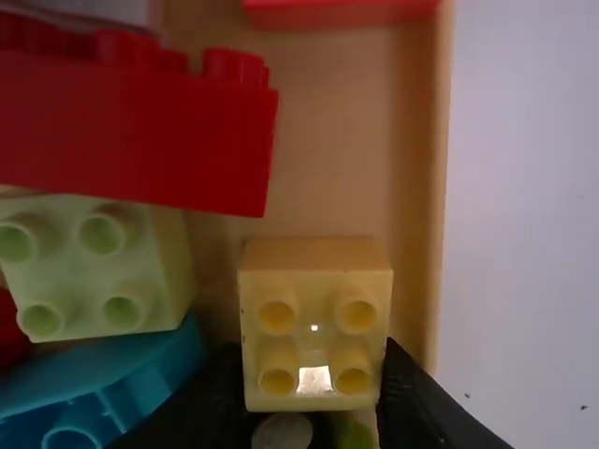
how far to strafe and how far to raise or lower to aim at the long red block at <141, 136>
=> 25 millimeters left; 61 millimeters up.
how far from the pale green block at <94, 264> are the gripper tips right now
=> Approx. 56 millimeters.
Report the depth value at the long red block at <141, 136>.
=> Approx. 54 millimeters.
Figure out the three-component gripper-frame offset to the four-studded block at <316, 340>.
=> 2 millimeters right; 16 millimeters up; 10 millimeters back.
